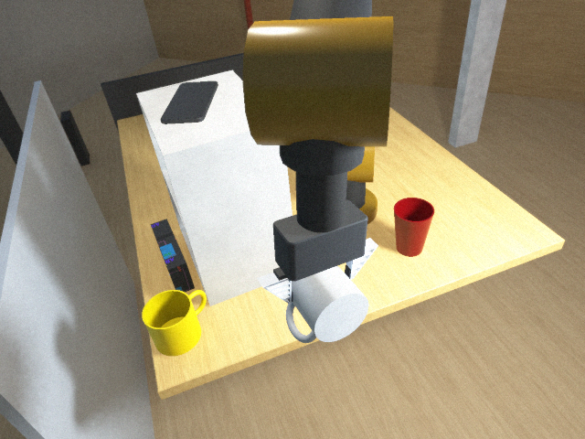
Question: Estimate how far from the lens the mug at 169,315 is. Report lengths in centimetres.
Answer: 89.1

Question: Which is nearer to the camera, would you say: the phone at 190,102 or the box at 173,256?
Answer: phone

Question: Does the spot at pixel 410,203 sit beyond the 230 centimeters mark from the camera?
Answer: No.

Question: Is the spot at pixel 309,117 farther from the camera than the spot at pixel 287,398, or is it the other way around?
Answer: spot at pixel 287,398

